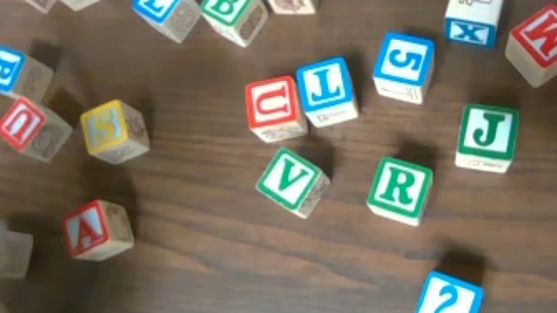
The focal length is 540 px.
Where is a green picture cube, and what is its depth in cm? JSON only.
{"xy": [400, 189], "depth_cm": 30.0}
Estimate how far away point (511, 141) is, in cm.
29.2
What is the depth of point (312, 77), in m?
0.33
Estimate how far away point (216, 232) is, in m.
0.35
